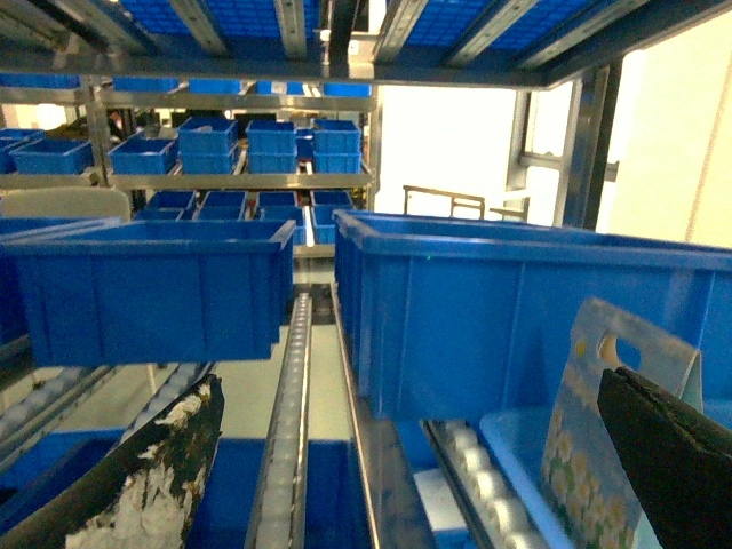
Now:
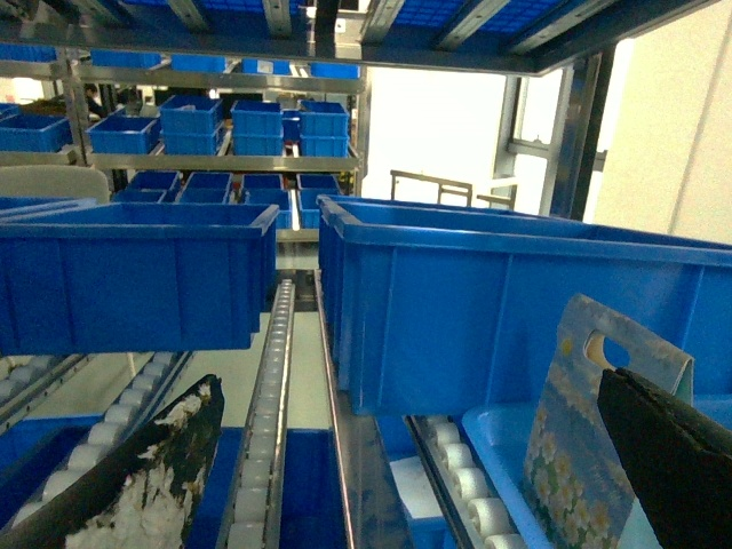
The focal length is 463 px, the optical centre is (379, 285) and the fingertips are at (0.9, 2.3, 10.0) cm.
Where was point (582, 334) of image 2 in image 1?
[595, 336]
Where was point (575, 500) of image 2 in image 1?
[592, 496]
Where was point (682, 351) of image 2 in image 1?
[692, 346]
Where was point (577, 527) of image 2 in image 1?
[594, 523]
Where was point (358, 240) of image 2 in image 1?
[376, 250]
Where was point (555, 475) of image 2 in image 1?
[572, 473]
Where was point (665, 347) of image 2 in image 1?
[674, 344]
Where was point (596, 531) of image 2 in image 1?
[613, 524]
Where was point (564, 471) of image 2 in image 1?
[580, 469]
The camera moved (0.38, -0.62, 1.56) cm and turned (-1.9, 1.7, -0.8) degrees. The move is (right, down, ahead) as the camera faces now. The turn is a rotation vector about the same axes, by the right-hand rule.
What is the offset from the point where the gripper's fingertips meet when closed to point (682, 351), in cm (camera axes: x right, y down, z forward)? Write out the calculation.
Same point in image 1: (692, 346)
Lens distortion: small
Corrected for the turn = (692, 346) rotated by (1.9, -1.7, 0.8) degrees = (670, 334)
Parallax in y = 334 − 351 = -17 px
Pixels from centre = 334 − 285 = 49 px
Depth = (focal length × move down − pixels from centre × move ahead) / parallax = (463 × (-0.62) − 49 × 1.56) / (-17) = (-287.06 − 76.44) / (-17) = -363.5 / (-17) = 21.4 cm
Right of the camera = (x − centre x) × depth / focal length = (682 − 379) × 21.4 / 463 = 14.0 cm
Down from the camera = (y − centre y) × depth / focal length = (351 − 285) × 21.4 / 463 = 3.1 cm
Offset = (right, down, depth) − fingertips = (14.0, 3.1, 21.4) − (0.9, 2.3, 10.0) = (13.1, 0.8, 11.4) cm
Is that point where the fingertips would close? no
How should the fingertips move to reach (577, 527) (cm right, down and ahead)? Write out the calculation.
Same point in image 1: (594, 523)
Lens distortion: small
Corrected for the turn = (594, 523) rotated by (1.9, -1.7, 0.8) degrees = (571, 504)
Parallax in y = 504 − 527 = -23 px
Pixels from centre = 504 − 285 = 219 px
Depth = (focal length × move down − pixels from centre × move ahead) / parallax = (463 × (-0.62) − 219 × 1.56) / (-23) = (-287.06 − 341.64) / (-23) = -628.7 / (-23) = 27.3 cm
Right of the camera ≈ 11.7 cm
Down from the camera ≈ 14.5 cm
Offset = (right, down, depth) − fingertips = (11.7, 14.5, 27.3) − (0.9, 2.3, 10.0) = (10.8, 12.2, 17.3) cm
Is that point where the fingertips would close? no
